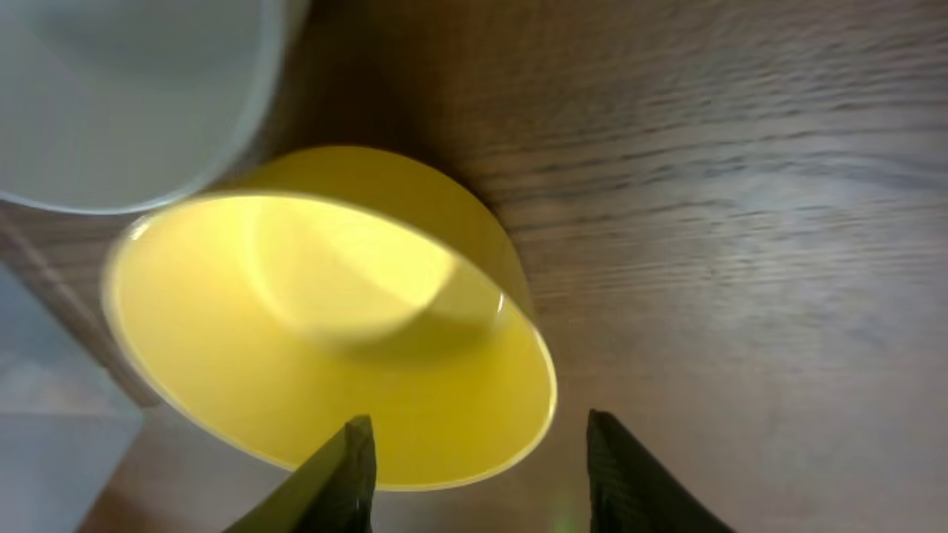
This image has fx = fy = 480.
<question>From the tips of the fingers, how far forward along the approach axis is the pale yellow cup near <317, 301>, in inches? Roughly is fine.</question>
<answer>Approx. 3 inches</answer>
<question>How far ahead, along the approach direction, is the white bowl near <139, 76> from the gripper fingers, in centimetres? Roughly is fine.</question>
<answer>Approx. 7 centimetres</answer>
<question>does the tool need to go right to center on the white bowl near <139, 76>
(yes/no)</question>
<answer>No</answer>
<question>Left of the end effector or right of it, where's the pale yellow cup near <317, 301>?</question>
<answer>Left</answer>
